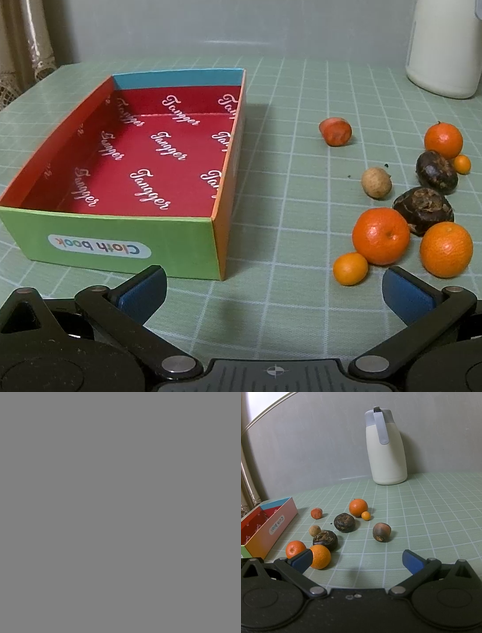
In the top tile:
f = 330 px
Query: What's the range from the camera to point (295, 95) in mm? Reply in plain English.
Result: Point (295, 95) sits about 429 mm away.
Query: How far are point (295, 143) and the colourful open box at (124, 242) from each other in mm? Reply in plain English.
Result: I get 212 mm.
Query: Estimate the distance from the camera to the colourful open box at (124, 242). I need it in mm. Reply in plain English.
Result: Close to 194 mm.
